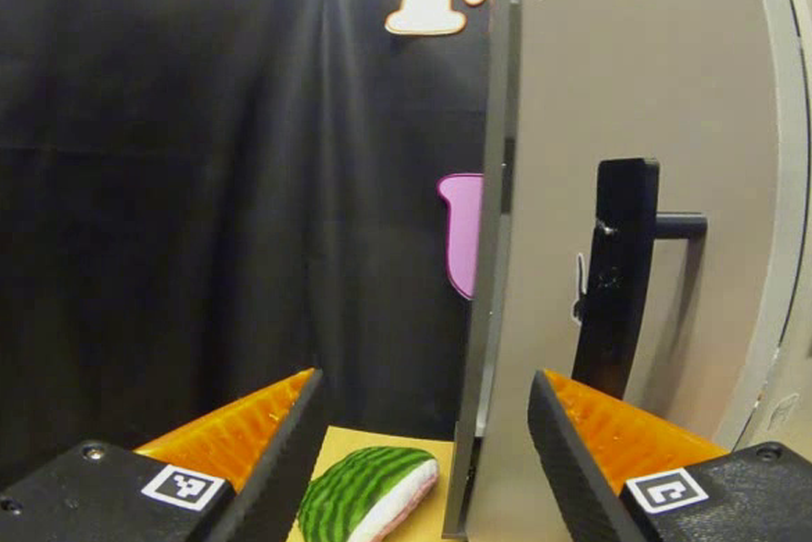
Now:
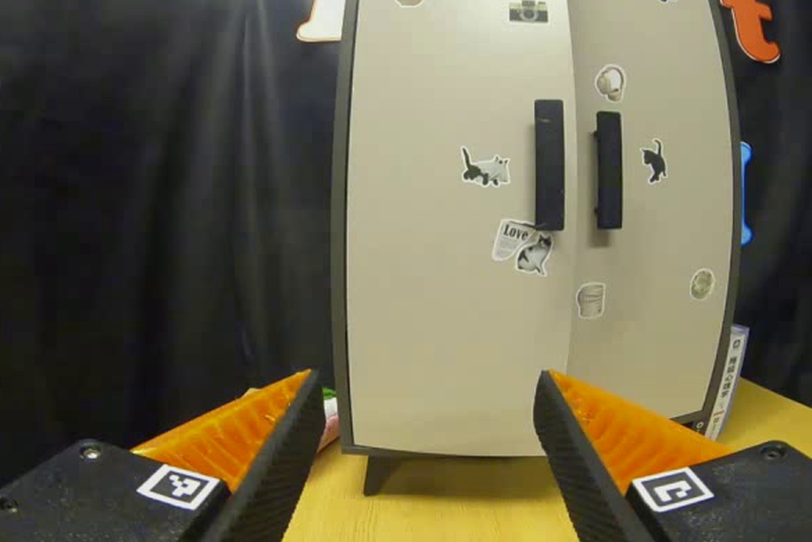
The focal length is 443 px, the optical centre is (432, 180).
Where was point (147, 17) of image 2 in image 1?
[225, 2]
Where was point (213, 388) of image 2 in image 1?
hidden
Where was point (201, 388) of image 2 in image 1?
hidden
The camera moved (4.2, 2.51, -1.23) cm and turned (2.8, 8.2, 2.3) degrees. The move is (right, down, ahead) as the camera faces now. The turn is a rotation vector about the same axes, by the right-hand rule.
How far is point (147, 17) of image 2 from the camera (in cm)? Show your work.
Match in image 1: (225, 2)
Lens distortion: too large to triangulate
Depth by eye ≈ 56.9 cm
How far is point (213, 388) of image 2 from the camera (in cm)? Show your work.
Match in image 1: hidden, so can't triangulate
Depth by eye ≈ 72.8 cm
